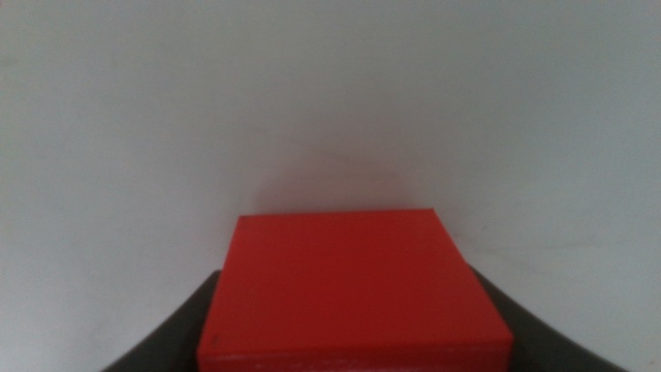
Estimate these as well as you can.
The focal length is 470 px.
**Estimate, in the real 3D scene, the distance from point (37,326) to point (300,331). (in centimetres) Round it.**
Straight line: 8 cm.

**Give me the range from the camera to point (52,231). (in centimetres) Round it.**
Somewhere near 11 cm.

**Give the depth of point (37,326) relative to the camera. (in centimetres) Round it.**
About 12 cm from the camera.

